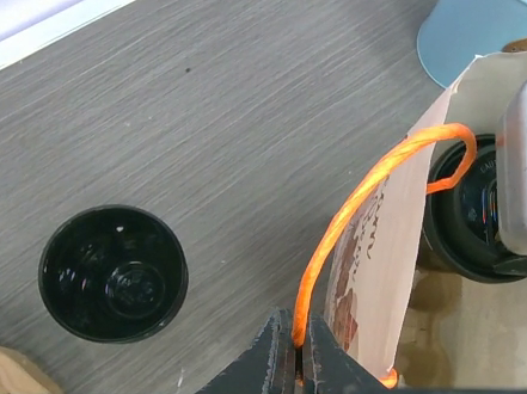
An arrow in the image starts at the light-blue cup at (485, 12) and ends at the black cup at (112, 278). Ignoring vertical movement, which way does it point, right or left?
Left.
If this image loads line by line from the top down, which of the light-blue cup at (485, 12) or the black cup at (112, 278) appears on screen first?
The light-blue cup.
If a wipe transition reveals the image starting from the left edge, is the gripper revealed before or after the light-blue cup at (485, 12)?
Before.
If this image were a map with north pointing down, which of the black cup at (112, 278) or the light-blue cup at (485, 12) would lie further north?
The black cup.
